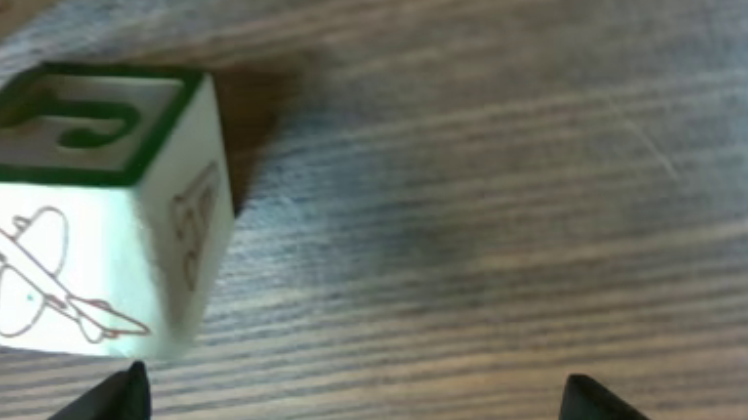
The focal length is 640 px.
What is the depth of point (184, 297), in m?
0.084
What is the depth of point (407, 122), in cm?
9.5
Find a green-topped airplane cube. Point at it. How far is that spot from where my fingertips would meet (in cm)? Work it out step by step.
Where the fingertips would meet: pixel (351, 405), depth ≈ 9.5 cm
Green-topped airplane cube: pixel (71, 190), depth ≈ 7.0 cm
Forward = object depth − fingertip depth = 7.0 − 9.5 = -2.5 cm
Right of the fingertips ≈ -3.1 cm
Down from the fingertips ≈ -3.3 cm
Straight-line distance = √(forward² + right² + down²) = √((-2.5)² + (-3.1)² + (-3.3)²) = 5.2 cm
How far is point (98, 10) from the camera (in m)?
0.090
